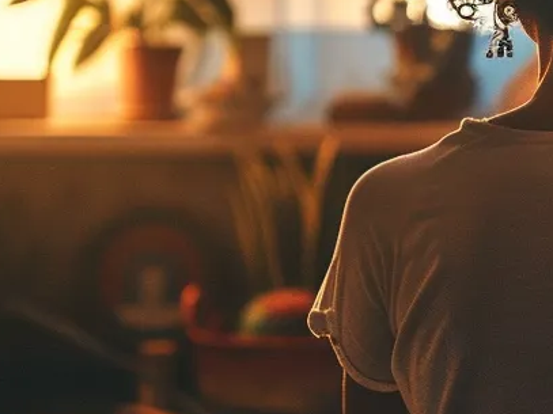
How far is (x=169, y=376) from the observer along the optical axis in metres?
3.62

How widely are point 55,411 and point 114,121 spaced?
0.62 metres

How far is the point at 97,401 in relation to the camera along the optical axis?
3606mm

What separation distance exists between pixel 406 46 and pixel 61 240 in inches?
29.7

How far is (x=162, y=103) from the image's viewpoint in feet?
12.4

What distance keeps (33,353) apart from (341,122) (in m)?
0.73

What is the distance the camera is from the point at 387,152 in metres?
3.68

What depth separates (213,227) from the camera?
384 centimetres

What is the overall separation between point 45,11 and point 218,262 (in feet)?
1.84

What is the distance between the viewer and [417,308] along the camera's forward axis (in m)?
1.17

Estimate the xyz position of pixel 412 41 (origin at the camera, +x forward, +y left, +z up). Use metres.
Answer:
(3.66, -0.24, 0.29)

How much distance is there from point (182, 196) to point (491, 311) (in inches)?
108

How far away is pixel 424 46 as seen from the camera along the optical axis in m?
3.66

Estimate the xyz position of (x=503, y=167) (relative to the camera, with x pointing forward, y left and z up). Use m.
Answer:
(1.15, -0.13, 0.02)

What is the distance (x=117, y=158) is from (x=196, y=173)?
0.49 feet

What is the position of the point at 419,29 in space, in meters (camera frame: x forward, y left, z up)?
(3.65, -0.25, 0.31)

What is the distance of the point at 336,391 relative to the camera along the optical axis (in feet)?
11.0

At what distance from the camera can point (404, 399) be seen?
50.3 inches
